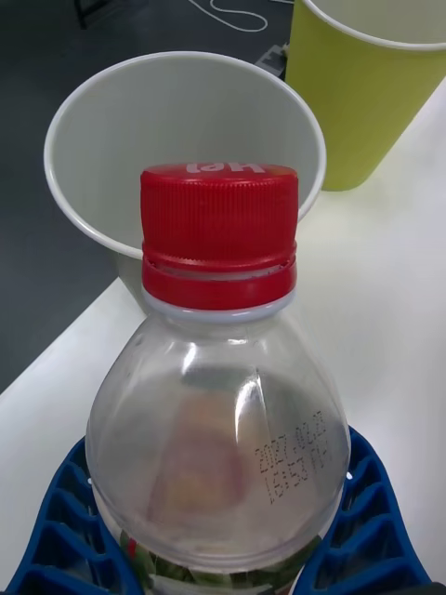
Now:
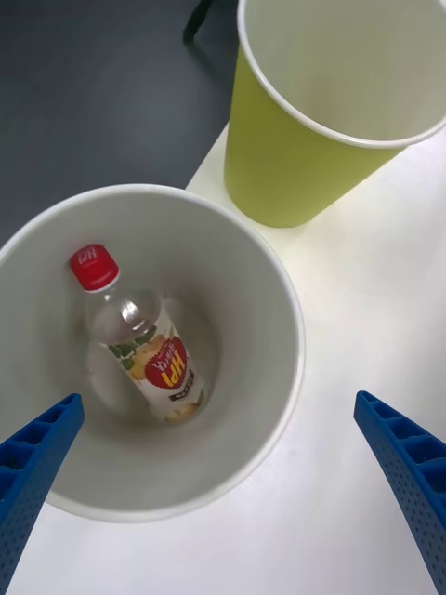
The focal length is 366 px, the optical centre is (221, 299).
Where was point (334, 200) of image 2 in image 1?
[375, 149]
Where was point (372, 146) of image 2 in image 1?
[401, 47]
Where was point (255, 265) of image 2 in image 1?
[288, 123]
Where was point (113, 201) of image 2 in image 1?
[178, 64]
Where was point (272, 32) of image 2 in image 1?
[325, 5]
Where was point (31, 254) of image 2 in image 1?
[109, 91]
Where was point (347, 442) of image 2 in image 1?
[382, 388]
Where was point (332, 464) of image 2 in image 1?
[363, 407]
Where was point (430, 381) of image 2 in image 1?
out of view
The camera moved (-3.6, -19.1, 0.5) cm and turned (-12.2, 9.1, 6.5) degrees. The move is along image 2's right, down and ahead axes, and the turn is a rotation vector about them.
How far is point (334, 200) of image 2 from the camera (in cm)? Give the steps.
In image 1: (375, 149)
Lens distortion: small
With the camera's turn undone = (375, 149) rotated by (12.2, -9.1, -6.5) degrees = (301, 44)
Parallax in y = 44 − 200 = -156 px
Pixels from centre = 44 − 299 = -255 px
Depth = (focal length × move down − pixels from centre × move ahead) / parallax = (366 × (-19.1) − (-255) × 0.5) / (-156) = (-6990.6 − (-127.5)) / (-156) = -6863.1 / (-156) = 44.0 cm
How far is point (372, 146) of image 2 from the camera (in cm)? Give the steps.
In image 1: (401, 47)
Lens distortion: small
With the camera's turn undone = (401, 47) rotated by (12.2, -9.1, -6.5) degrees = (324, -87)
Parallax in y = -87 − 146 = -233 px
Pixels from centre = -87 − 299 = -386 px
Depth = (focal length × move down − pixels from centre × move ahead) / parallax = (366 × (-19.1) − (-386) × 0.5) / (-233) = (-6990.6 − (-193)) / (-233) = -6797.6 / (-233) = 29.2 cm
